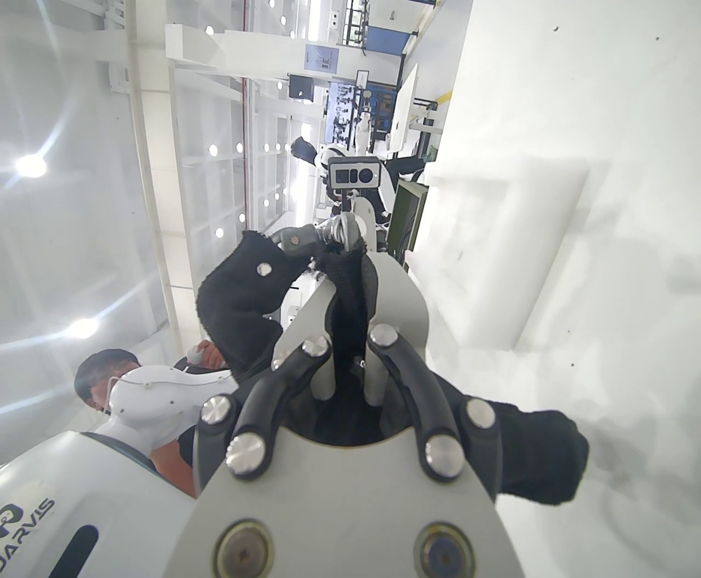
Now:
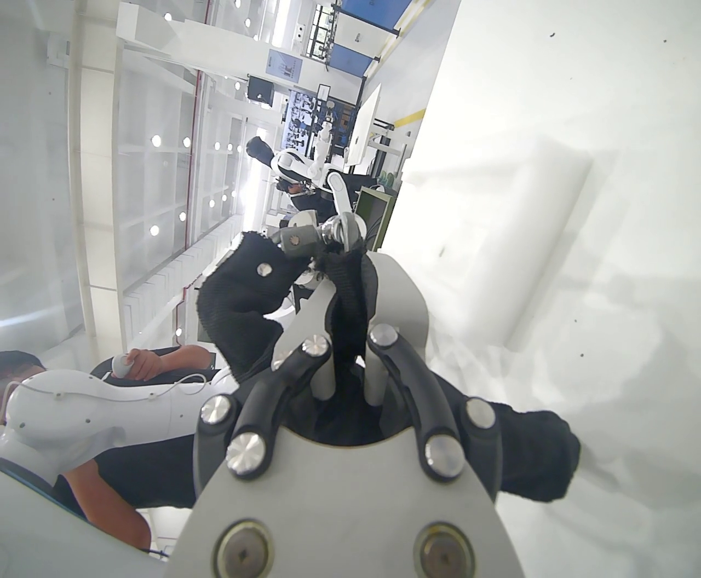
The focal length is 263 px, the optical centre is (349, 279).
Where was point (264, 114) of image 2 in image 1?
[306, 110]
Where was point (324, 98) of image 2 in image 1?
[363, 85]
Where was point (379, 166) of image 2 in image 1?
[424, 146]
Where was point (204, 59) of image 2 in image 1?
[246, 66]
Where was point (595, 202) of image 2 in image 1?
[590, 212]
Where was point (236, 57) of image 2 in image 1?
[275, 58]
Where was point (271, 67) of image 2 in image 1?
[309, 62]
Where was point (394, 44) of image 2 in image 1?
[431, 15]
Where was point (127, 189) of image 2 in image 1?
[193, 197]
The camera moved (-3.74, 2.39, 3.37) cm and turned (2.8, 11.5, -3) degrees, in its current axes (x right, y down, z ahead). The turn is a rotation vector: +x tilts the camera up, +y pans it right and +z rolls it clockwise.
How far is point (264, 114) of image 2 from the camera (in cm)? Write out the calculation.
Match in image 1: (306, 110)
Lens distortion: small
Corrected for the turn = (306, 110) rotated by (-2.8, -11.5, 3) degrees = (260, 116)
Parallax in x = 260 - 264 = -4 px, too small to triangulate
Depth by eye ~ 533.1 cm
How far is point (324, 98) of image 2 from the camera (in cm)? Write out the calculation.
Match in image 1: (363, 85)
Lens distortion: small
Corrected for the turn = (363, 85) rotated by (-2.8, -11.5, 3) degrees = (320, 103)
Parallax in y = 103 - 98 = 5 px, too small to triangulate
Depth by eye ~ 449.0 cm
